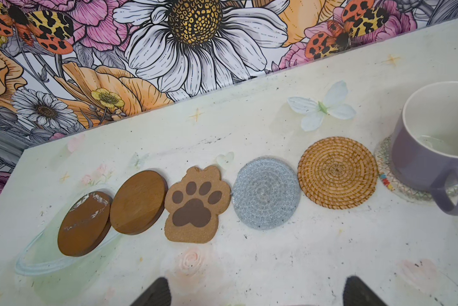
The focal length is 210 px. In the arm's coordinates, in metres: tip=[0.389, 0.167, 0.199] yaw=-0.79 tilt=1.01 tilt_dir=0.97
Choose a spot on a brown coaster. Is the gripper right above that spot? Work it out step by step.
Brown coaster: pixel (338, 168)
Spot straight below the gripper: (301, 294)
Error right in the picture ~ 0.069 m
Error up in the picture ~ 0.145 m
Picture right, in the arm's axes = (cos(yaw), sin(yaw)) = (cos(-0.79), sin(-0.79)) = (0.704, -0.710)
Picture up, in the arm's axes = (-sin(yaw), cos(yaw)) = (0.710, 0.704)
Move = error right * picture right + error up * picture up = 0.069 * (0.704, -0.710) + 0.145 * (0.710, 0.704) = (0.152, 0.053) m
Target = tip + move = (0.389, 0.167) + (0.152, 0.053) = (0.541, 0.220) m
Distance to move = sqrt(0.152**2 + 0.053**2) = 0.161 m
Lined up (within 0.02 m)? 0.161 >= 0.02, so no
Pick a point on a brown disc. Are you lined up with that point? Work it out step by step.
Brown disc: pixel (84, 227)
Spot straight below the gripper: (301, 294)
Error right in the picture ~ -0.370 m
Error up in the picture ~ 0.100 m
Picture right, in the arm's axes = (cos(yaw), sin(yaw)) = (cos(-0.79), sin(-0.79)) = (0.704, -0.710)
Picture up, in the arm's axes = (-sin(yaw), cos(yaw)) = (0.710, 0.704)
Move = error right * picture right + error up * picture up = -0.370 * (0.704, -0.710) + 0.100 * (0.710, 0.704) = (-0.189, 0.333) m
Target = tip + move = (0.389, 0.167) + (-0.189, 0.333) = (0.200, 0.500) m
Distance to move = sqrt((-0.189)**2 + 0.333**2) = 0.383 m
Lined up (within 0.02 m)? 0.383 >= 0.02, so no
